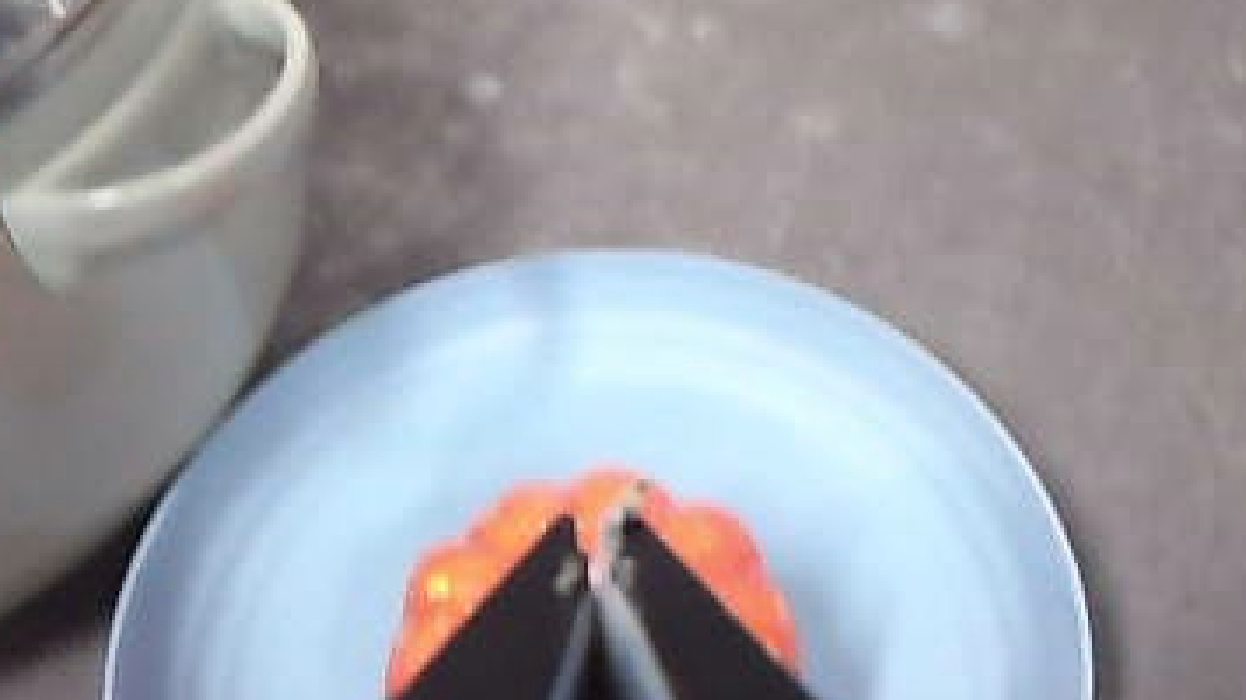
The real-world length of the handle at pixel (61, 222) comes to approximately 7.1 cm.
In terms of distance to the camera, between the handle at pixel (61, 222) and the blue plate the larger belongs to the blue plate.
